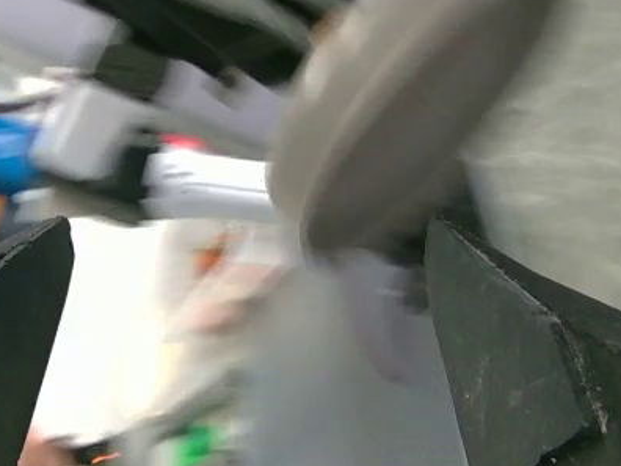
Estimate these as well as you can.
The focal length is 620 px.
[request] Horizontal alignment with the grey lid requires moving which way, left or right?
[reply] Right
